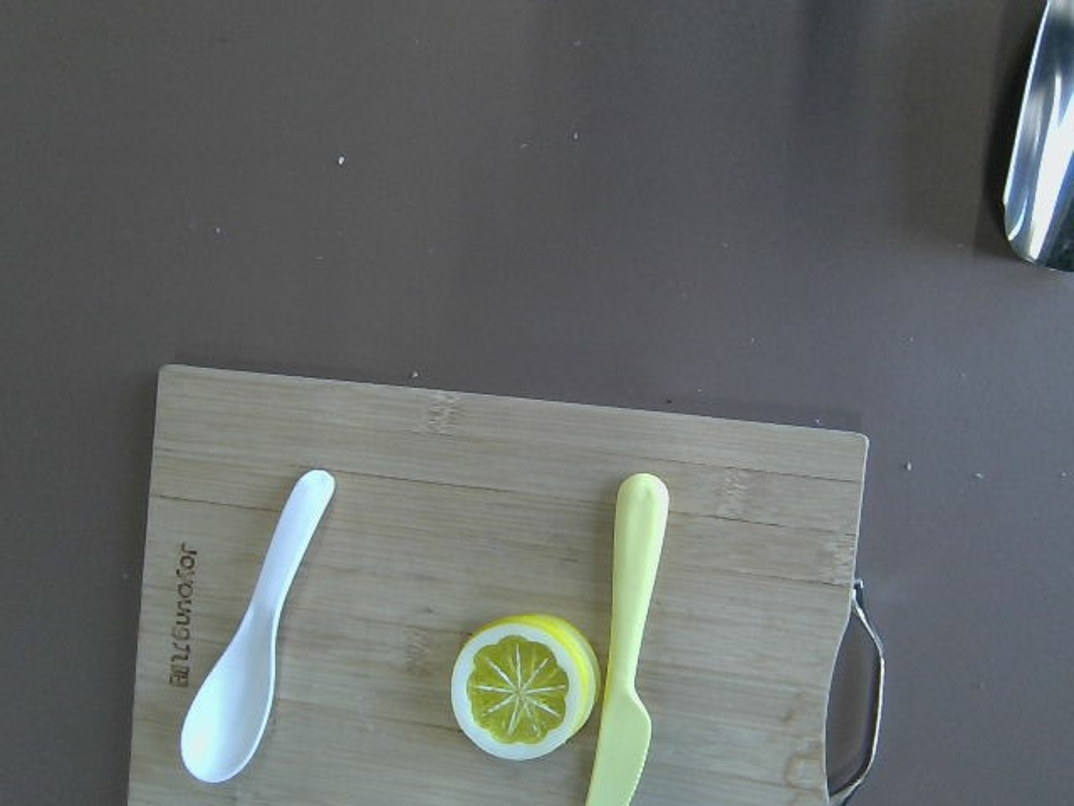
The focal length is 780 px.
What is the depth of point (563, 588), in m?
0.345
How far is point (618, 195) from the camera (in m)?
0.355
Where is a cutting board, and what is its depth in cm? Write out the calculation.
Location: (467, 519)
Edges: (143, 583), (837, 643)
Span in pixels = sqrt((837 - 143)^2 + (643 - 583)^2) = 697 px
Physical span: about 32.1 cm
Distance = focal length * physical span / span in pixels = 780 * 32.1 / 697 = 35.9 cm
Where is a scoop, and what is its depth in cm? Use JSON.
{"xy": [225, 722], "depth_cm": 35.5}
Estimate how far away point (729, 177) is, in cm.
34.7
